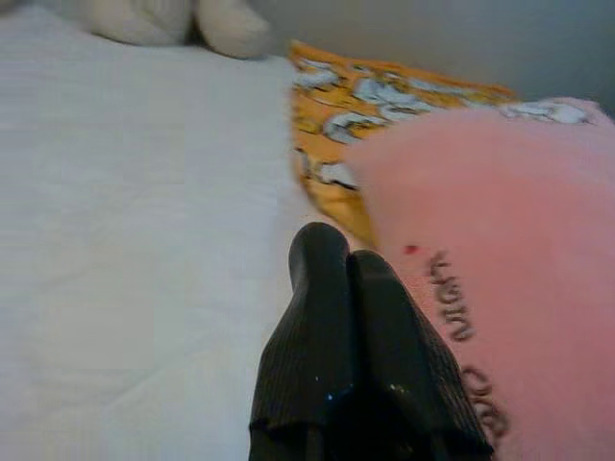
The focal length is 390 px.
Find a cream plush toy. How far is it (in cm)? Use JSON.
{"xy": [233, 29], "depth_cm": 101.8}
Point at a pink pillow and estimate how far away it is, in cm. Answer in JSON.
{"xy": [490, 202], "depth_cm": 26.1}
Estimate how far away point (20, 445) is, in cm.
22.3
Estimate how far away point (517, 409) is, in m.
0.193
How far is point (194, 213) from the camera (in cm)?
42.7
